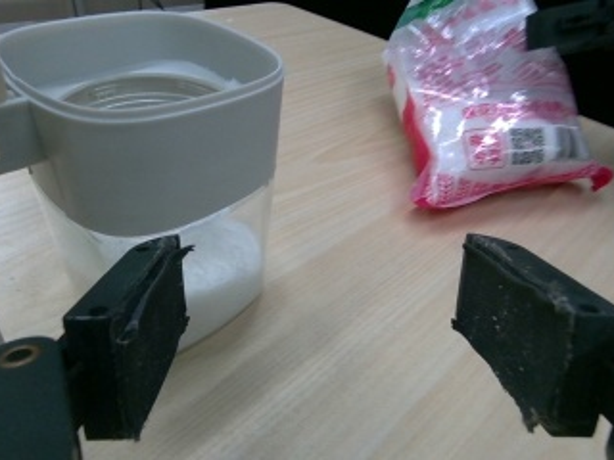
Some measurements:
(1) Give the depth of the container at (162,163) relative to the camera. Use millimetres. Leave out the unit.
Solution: 103
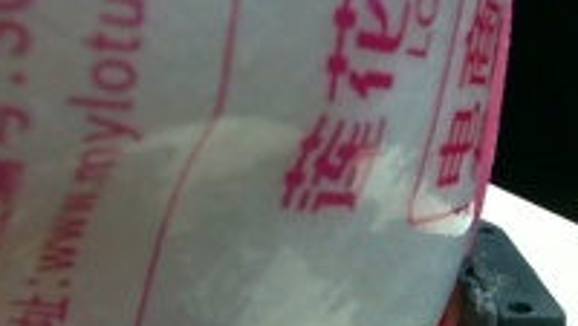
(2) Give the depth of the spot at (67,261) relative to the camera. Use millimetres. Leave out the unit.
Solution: 54
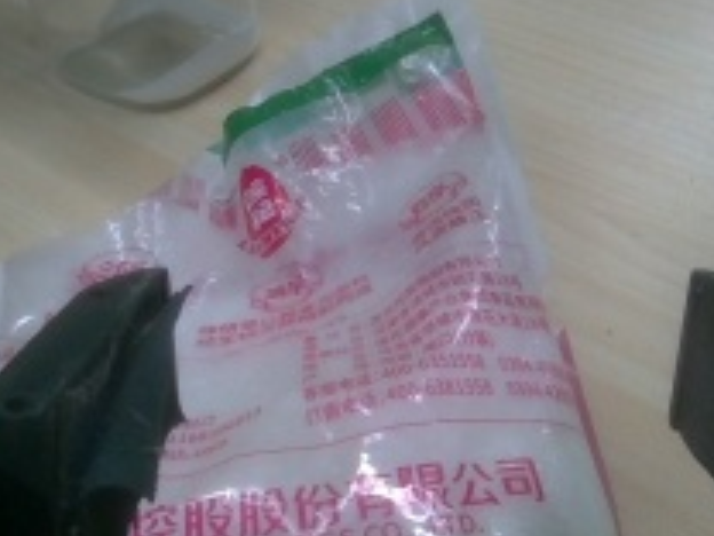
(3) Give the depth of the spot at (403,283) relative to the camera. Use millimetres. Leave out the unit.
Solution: 169
